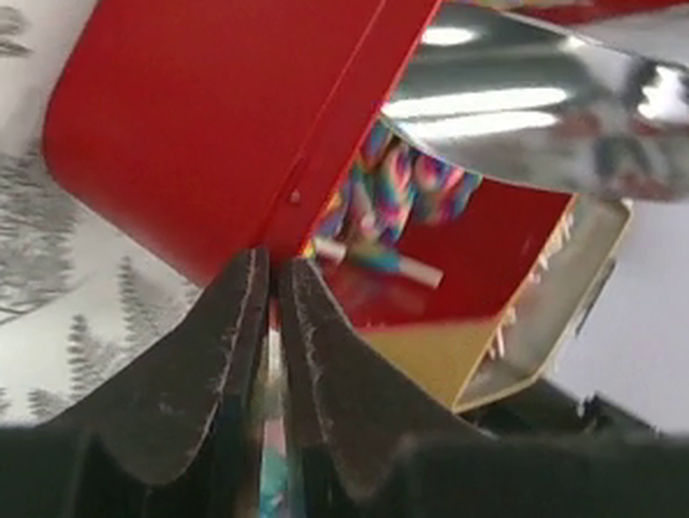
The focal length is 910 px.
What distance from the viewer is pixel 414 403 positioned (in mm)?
88

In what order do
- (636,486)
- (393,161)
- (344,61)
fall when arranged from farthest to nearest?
(393,161) → (344,61) → (636,486)

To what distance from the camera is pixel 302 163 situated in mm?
141

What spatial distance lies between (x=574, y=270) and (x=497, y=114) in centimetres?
36.8

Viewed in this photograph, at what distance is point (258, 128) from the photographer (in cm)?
14.5

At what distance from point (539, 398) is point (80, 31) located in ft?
1.993

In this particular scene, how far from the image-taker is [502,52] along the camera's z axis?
0.194 metres

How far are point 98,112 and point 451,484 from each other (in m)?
0.135

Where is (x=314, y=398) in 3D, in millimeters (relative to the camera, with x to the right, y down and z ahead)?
(-3, 13, 87)

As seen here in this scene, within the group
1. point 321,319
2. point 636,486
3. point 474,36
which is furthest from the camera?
point 474,36

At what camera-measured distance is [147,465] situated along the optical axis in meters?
0.068

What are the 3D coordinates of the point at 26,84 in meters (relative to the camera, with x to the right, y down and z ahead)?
(-0.058, -0.032, 0.161)

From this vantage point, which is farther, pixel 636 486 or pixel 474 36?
pixel 474 36

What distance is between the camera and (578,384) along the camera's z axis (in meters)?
1.025

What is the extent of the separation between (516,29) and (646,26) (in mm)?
35

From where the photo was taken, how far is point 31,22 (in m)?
0.154

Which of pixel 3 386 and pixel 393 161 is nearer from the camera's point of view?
pixel 3 386

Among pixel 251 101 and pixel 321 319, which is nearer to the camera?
pixel 321 319

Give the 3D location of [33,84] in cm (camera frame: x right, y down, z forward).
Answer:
(-5.7, -3.2, 16.3)

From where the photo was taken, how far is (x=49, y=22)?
6.19 inches

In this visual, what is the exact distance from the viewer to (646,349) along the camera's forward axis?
0.977 meters

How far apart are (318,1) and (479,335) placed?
248 mm
